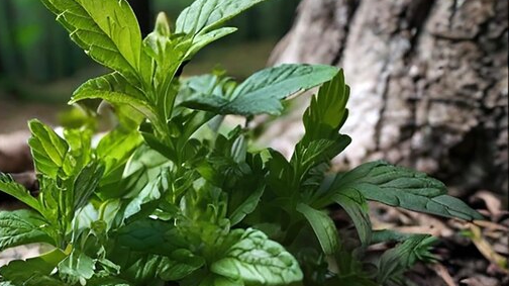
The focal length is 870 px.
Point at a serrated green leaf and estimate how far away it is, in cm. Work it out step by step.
Position in the image: (400, 189)
Endpoints: (331, 177), (479, 215)
Apparent size = √((479 - 331)² + (215 - 177)²) = 153 px
Actual size ≈ 6.0 cm
Depth = focal length · actual size / apparent size = 870 · 6.0 / 153 = 34.1 cm
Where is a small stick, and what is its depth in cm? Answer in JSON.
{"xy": [450, 283], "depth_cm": 44.7}
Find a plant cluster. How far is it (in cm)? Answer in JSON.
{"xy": [195, 212], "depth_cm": 34.9}
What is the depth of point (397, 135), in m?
0.532
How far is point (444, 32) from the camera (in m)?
0.516
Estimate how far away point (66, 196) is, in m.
0.343
